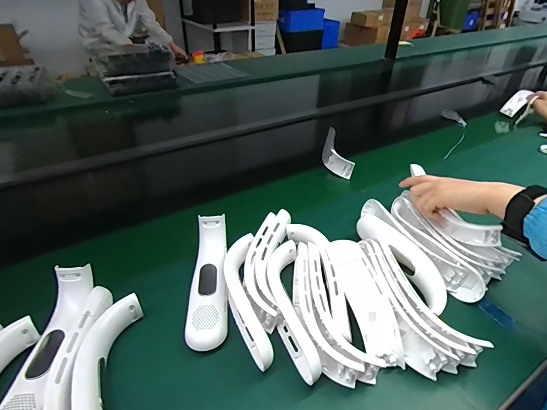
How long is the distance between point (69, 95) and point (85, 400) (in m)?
1.27

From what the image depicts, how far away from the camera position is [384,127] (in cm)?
190.4

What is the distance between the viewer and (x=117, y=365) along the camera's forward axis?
0.39m

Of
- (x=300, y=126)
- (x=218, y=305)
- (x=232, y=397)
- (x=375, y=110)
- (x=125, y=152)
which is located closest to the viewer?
(x=232, y=397)

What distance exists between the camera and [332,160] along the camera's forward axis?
30.78 inches

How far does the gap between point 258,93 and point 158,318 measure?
4.676ft

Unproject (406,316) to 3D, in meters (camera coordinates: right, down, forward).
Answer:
(0.156, 0.131, 0.382)

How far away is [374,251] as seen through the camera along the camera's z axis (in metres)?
0.47

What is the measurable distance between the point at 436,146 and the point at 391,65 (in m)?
1.08

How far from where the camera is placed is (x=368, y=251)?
1.567ft

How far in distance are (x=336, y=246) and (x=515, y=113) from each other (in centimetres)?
97.2

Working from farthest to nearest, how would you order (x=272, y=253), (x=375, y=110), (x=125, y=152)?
(x=375, y=110) → (x=125, y=152) → (x=272, y=253)

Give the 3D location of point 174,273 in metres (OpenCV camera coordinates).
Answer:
(-0.152, 0.105, 0.503)

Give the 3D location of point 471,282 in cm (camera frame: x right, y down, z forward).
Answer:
(28.3, 11.2, 46.7)

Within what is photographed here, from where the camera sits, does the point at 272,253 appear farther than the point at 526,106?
No

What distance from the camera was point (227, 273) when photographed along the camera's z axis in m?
0.46

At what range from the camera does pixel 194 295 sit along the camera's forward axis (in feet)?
1.46

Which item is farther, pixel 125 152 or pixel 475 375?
pixel 125 152

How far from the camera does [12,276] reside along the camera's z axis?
527 millimetres

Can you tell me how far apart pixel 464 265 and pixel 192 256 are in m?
0.40

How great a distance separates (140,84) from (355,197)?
1023 mm

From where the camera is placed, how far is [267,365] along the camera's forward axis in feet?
1.19

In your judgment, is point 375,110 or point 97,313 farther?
point 375,110
